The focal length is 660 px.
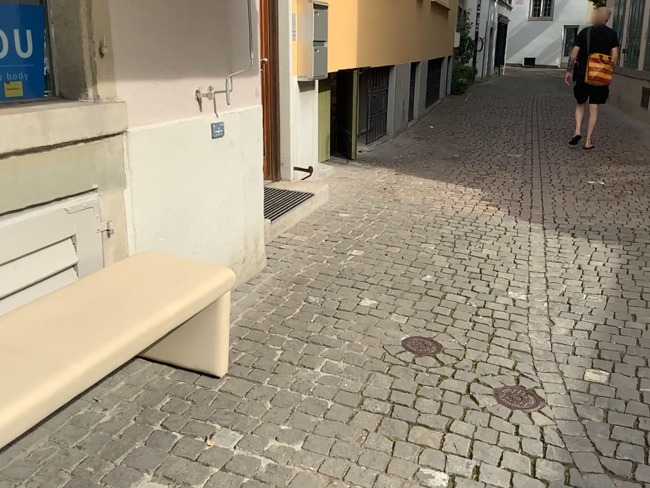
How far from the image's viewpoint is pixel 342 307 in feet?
11.7

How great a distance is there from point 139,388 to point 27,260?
2.28 feet

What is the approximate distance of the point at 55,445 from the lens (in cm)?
230

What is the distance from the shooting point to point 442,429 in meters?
2.54

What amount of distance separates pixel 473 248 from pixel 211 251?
204 cm

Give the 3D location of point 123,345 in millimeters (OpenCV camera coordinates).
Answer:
(-619, 311, 2041)

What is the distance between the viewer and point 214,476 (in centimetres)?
219

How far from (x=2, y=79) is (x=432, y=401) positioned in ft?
6.74

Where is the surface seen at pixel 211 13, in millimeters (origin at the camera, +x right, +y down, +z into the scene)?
(-553, -1119, 3207)

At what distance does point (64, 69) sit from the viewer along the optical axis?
254 cm

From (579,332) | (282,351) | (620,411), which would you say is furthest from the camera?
(579,332)

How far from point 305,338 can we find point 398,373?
51 centimetres

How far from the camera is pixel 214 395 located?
2.66 meters

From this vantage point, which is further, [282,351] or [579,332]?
[579,332]

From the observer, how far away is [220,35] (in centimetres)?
331

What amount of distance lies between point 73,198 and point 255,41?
5.28 feet

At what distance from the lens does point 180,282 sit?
249 cm

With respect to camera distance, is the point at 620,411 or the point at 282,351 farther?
the point at 282,351

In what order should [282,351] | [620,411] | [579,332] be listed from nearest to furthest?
[620,411]
[282,351]
[579,332]

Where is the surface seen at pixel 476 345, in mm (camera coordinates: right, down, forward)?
(738, 491, 3250)

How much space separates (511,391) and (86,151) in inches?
78.3

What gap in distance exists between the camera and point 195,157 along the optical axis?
10.6ft
